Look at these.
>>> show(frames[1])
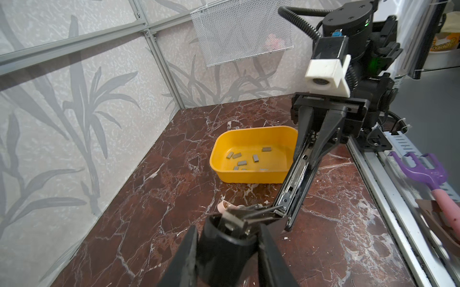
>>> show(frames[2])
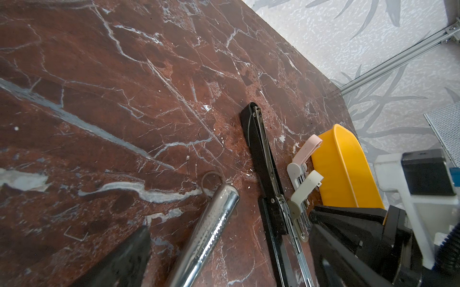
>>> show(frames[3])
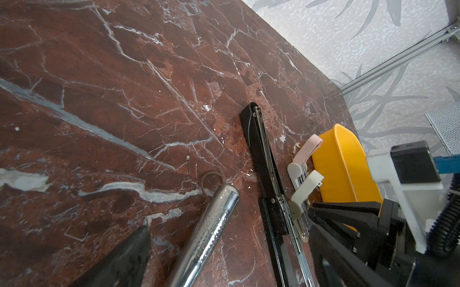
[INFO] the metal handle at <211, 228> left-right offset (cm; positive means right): -1.5
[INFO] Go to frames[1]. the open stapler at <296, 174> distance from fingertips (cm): 15.1
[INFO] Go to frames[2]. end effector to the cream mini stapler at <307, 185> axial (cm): 11.7
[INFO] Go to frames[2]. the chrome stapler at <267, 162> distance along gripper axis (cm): 13.7
